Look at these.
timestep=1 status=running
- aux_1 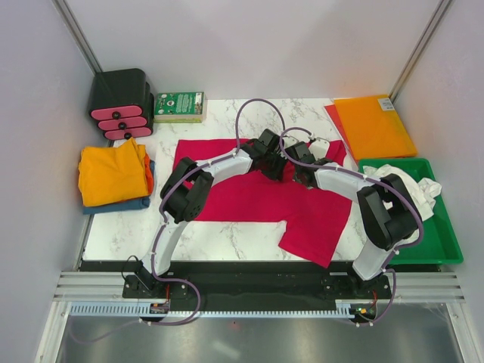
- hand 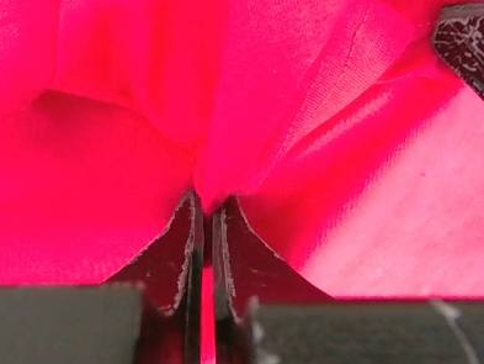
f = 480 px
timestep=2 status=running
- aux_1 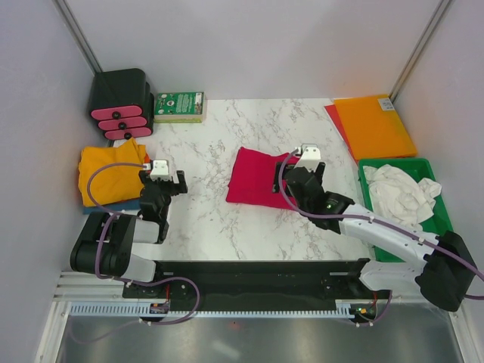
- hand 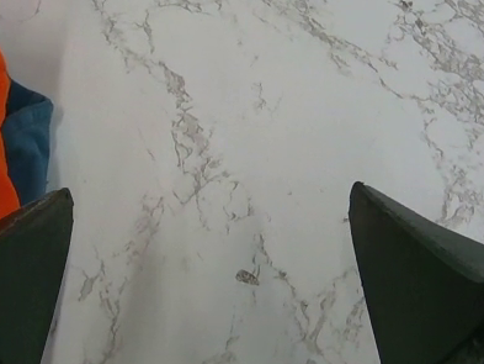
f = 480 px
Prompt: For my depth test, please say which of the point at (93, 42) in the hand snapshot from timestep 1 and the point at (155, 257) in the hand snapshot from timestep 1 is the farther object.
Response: the point at (93, 42) in the hand snapshot from timestep 1

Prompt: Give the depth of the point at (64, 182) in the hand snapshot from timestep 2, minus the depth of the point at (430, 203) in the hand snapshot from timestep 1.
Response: 2.6 inches

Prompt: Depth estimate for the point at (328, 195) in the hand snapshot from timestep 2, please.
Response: 9.5 inches

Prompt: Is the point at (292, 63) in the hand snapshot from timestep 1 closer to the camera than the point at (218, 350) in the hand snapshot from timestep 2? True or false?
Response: true

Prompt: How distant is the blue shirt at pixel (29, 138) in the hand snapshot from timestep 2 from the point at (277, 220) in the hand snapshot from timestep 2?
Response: 4.9 inches

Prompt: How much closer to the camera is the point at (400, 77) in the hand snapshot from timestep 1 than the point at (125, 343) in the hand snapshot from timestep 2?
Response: 2.2 inches

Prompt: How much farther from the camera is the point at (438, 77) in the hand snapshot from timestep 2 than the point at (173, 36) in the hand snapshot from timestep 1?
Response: 6.0 inches

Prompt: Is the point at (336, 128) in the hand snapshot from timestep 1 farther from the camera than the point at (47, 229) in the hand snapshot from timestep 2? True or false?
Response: true

